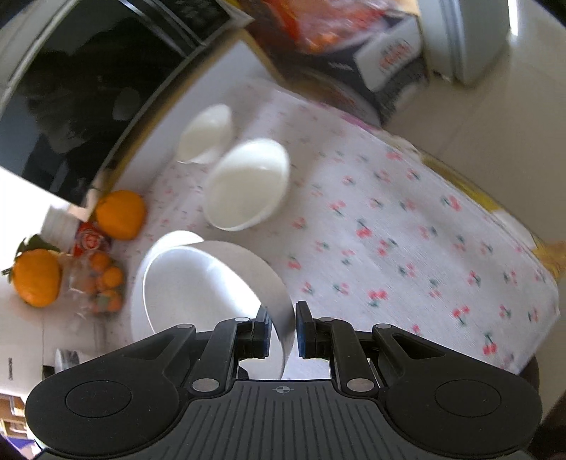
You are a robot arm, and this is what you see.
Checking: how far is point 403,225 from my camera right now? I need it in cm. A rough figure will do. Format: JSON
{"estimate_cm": 22}
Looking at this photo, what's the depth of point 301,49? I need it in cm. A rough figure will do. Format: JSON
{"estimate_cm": 53}
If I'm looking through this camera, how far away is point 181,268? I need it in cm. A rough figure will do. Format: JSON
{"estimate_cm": 16}
